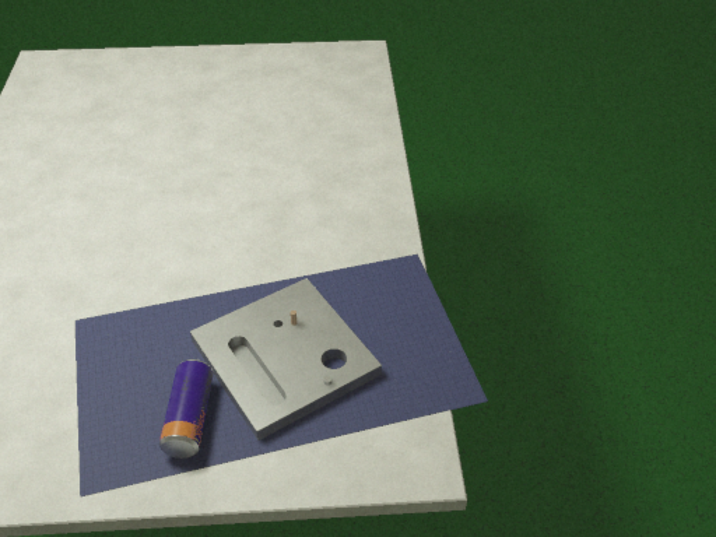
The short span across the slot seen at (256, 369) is 2.9 centimeters.
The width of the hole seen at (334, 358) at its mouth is 3.9 centimeters.
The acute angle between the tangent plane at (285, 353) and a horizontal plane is 0 deg.
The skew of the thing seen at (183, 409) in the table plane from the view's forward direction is 1 deg.
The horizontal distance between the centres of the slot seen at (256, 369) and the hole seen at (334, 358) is 11.5 centimeters.
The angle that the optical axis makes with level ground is 45 deg.
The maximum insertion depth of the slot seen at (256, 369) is 2.2 centimeters.
